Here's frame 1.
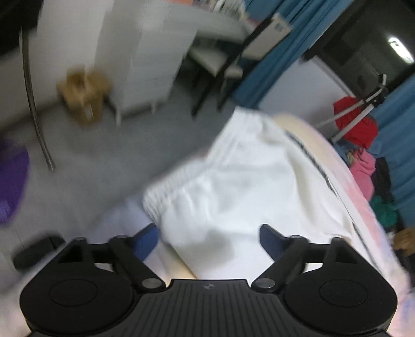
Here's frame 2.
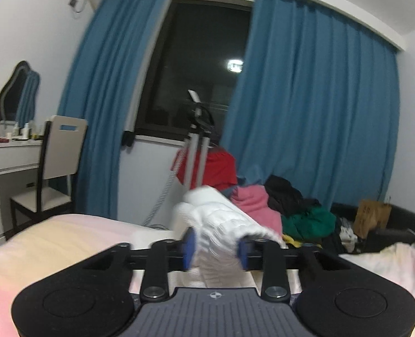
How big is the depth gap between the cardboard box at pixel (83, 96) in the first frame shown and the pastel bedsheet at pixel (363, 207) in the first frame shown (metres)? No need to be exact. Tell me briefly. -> Close to 0.21 m.
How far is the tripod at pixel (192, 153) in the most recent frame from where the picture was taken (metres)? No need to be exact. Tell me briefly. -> 1.03 m from the camera.
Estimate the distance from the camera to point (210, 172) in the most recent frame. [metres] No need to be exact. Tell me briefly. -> 1.19 m, roughly.
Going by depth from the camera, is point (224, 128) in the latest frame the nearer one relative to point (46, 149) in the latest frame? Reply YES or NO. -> NO
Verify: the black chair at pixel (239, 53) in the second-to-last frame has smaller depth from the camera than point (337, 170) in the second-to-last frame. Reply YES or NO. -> NO
